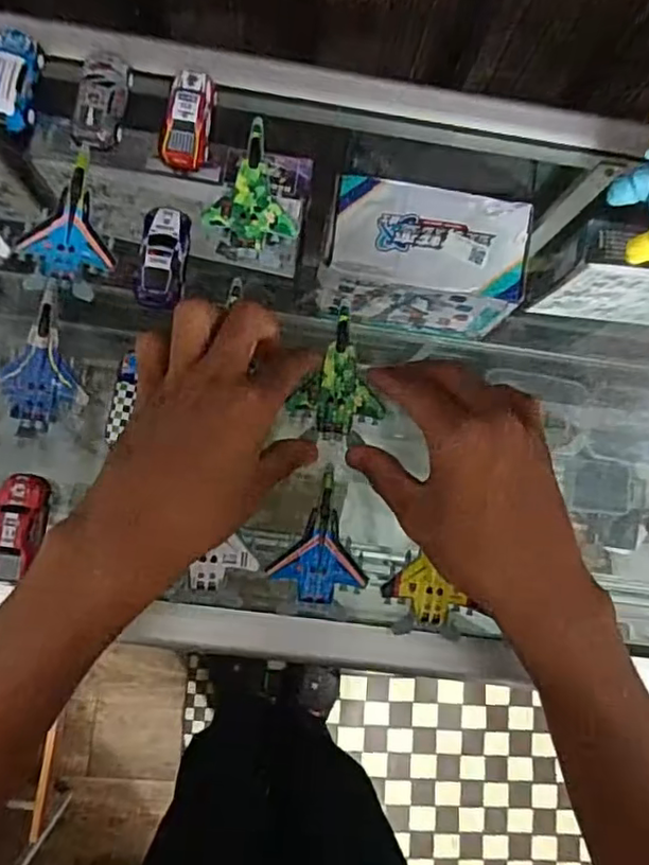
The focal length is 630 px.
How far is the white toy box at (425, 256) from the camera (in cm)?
60.1
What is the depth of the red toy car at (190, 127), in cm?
40.7
